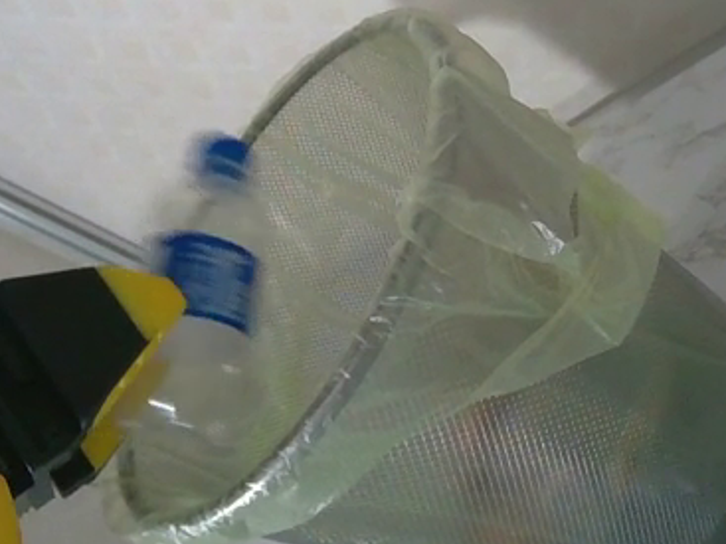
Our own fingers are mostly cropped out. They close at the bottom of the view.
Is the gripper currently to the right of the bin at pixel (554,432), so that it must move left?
No.
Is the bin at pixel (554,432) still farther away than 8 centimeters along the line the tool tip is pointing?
Yes.
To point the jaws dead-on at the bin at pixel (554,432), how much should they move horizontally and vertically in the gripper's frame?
Right: 6.4 centimeters; down: 14.3 centimeters.
